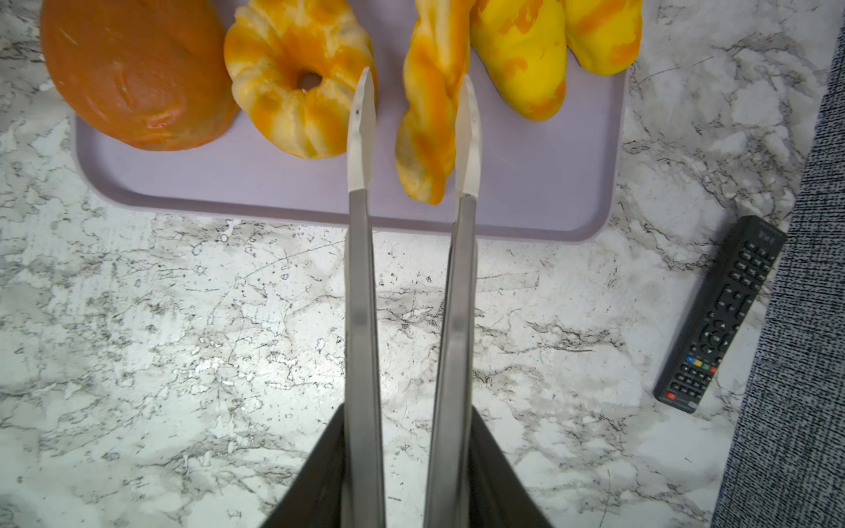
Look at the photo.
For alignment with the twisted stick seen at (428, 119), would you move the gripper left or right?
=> right
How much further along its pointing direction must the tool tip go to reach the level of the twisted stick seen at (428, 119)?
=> 121mm
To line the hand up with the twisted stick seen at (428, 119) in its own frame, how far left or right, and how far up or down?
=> 12mm right, 76mm up
